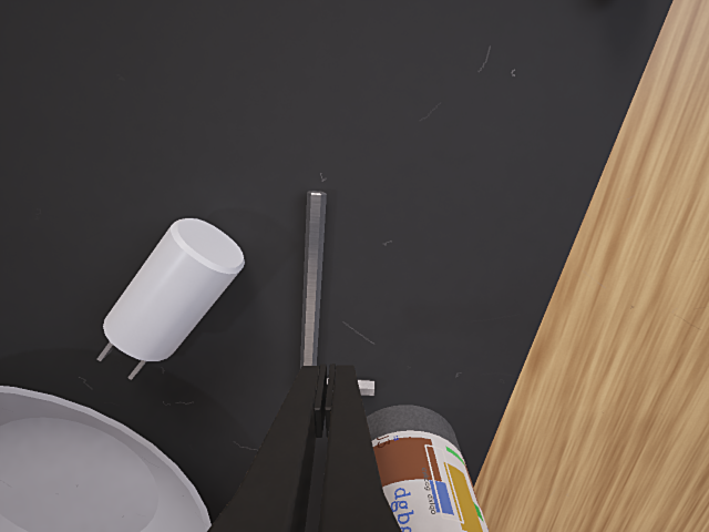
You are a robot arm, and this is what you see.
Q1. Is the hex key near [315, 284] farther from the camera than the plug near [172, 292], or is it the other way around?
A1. hex key

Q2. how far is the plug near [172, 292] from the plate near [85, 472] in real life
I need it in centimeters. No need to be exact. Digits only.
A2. 13

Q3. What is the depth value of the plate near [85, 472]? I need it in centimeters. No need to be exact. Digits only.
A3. 17

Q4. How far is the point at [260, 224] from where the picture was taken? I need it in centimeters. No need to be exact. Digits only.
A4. 13

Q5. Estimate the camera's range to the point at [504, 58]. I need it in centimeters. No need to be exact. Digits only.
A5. 11

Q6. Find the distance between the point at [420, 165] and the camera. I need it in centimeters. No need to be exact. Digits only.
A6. 12

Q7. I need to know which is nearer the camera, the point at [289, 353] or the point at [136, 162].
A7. point at [136, 162]

